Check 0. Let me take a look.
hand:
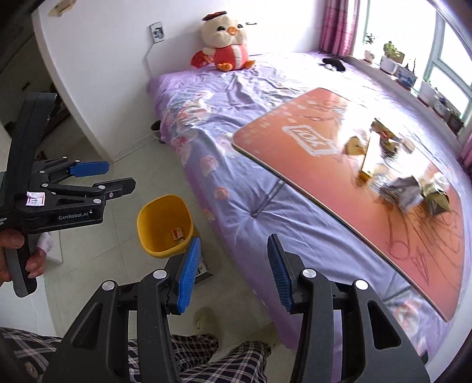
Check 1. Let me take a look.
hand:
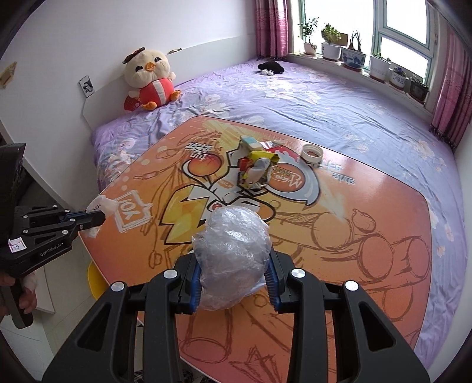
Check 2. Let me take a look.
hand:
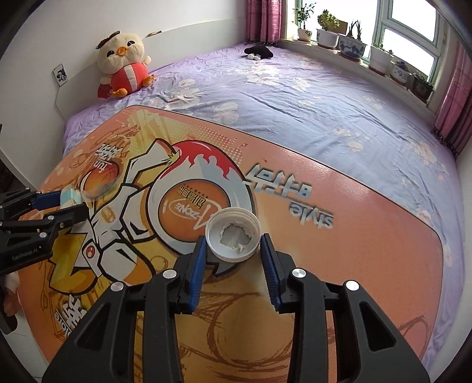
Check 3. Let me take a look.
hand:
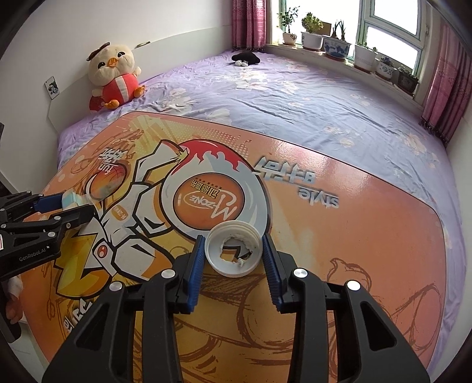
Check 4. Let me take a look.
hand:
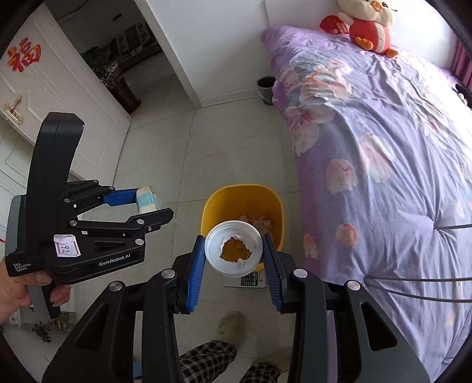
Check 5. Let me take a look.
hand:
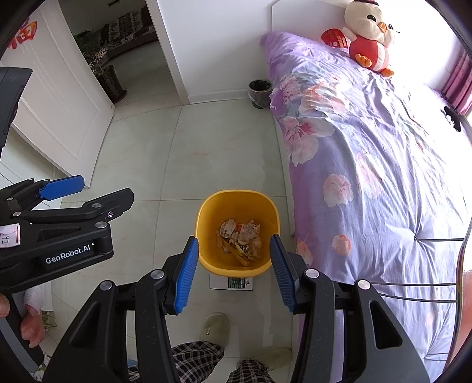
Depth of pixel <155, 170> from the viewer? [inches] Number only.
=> 39.6
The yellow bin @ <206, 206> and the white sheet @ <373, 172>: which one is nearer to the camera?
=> white sheet
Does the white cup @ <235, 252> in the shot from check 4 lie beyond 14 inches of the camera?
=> Yes
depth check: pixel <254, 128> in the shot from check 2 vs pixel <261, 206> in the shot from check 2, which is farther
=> pixel <254, 128> in the shot from check 2
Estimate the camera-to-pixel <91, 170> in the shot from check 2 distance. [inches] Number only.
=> 7.2
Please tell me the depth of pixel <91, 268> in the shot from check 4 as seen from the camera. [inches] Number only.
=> 3.3
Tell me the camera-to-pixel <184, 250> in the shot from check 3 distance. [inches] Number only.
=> 5.0
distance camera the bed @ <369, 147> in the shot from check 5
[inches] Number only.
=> 15.4
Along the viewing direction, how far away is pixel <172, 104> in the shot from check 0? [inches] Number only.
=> 30.2
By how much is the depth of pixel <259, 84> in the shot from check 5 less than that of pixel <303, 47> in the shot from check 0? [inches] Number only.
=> 8.6
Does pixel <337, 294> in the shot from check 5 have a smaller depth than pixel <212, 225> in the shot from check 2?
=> Yes
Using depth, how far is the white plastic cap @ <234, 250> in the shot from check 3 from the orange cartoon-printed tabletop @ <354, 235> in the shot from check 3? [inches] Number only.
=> 4.0
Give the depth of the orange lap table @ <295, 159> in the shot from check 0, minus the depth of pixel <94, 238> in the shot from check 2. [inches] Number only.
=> 4.8
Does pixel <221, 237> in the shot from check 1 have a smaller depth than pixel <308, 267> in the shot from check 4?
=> Yes
